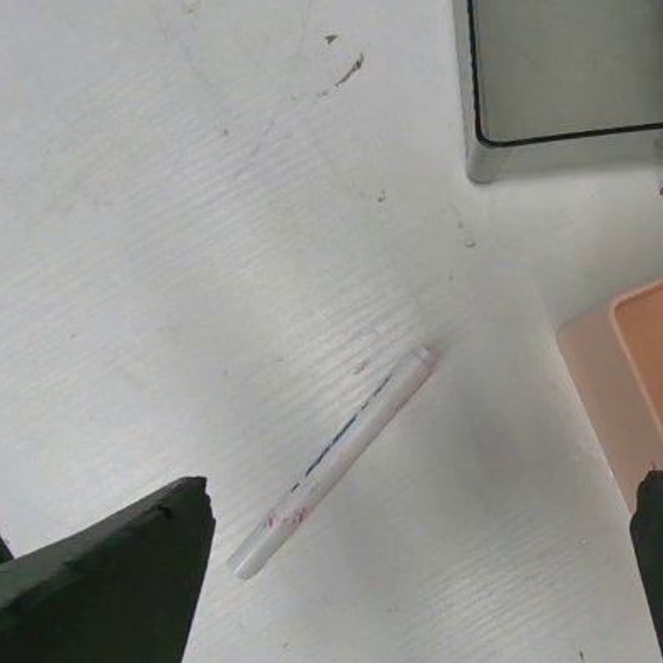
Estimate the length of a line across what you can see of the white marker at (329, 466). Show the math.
Real size ~ 12.5 cm
Opposite edges: (236, 575), (428, 351)
Size in the image = sqrt((428 - 236)**2 + (575 - 351)**2) = 295 px
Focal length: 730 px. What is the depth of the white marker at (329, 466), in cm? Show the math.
Depth = focal length * real size / size in the image = 730 * 12.5 / 295 = 30.9 cm
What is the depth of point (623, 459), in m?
0.28
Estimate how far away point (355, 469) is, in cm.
30.9
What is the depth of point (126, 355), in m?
0.31
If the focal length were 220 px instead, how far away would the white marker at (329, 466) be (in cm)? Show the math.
Depth = focal length * real size / size in the image = 220 * 12.5 / 295 = 9.3 cm
